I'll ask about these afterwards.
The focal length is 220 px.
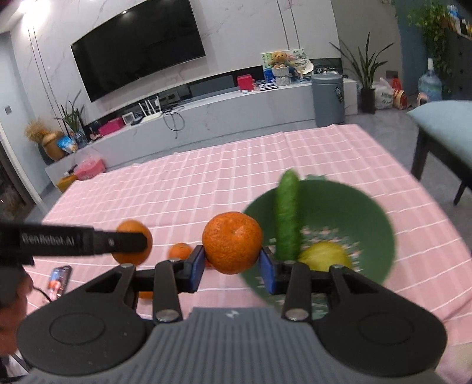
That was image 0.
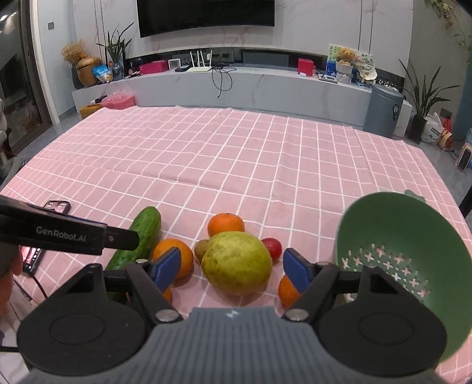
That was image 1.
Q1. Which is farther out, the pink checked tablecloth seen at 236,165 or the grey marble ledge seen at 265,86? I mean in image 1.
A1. the grey marble ledge

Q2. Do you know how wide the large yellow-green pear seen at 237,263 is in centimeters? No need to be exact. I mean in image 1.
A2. 6 cm

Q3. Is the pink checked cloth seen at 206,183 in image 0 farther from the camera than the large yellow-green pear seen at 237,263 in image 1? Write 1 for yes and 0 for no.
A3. 1

